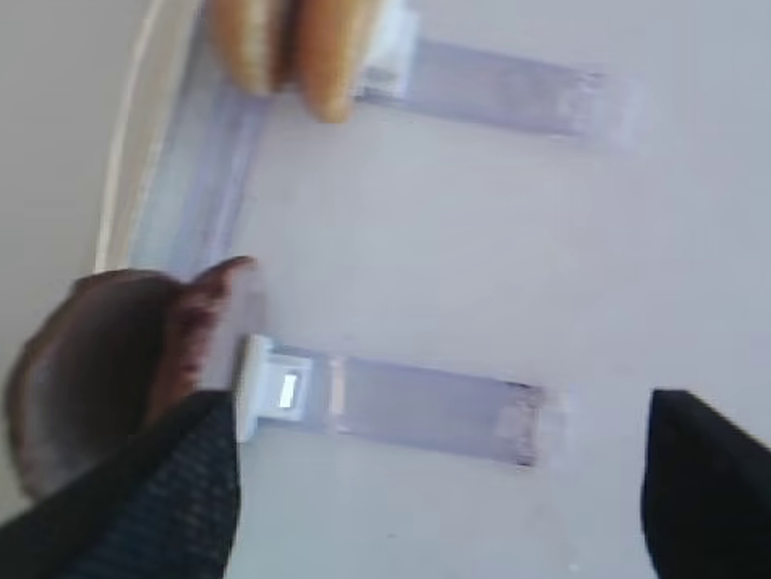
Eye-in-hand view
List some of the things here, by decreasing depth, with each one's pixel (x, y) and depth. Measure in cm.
1. clear plastic holder: [447, 81], 36.3 cm
2. clear plastic holder: [477, 417], 34.3 cm

